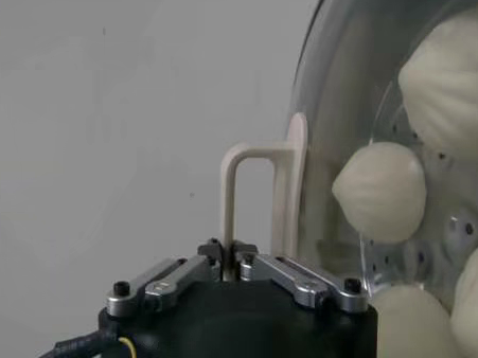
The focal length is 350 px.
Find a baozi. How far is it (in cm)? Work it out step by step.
Location: (379, 183)
Endpoints: (351, 157), (418, 224)
Size in pixels = sqrt((418 - 351)**2 + (224 - 157)**2) = 95 px
Physical size ~ 6.7 cm
Distance = focal length * physical size / size in pixels = 350 * 6.7 / 95 = 24.7 cm
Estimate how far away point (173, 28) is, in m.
0.488
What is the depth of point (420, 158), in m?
0.247
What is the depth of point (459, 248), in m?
0.211
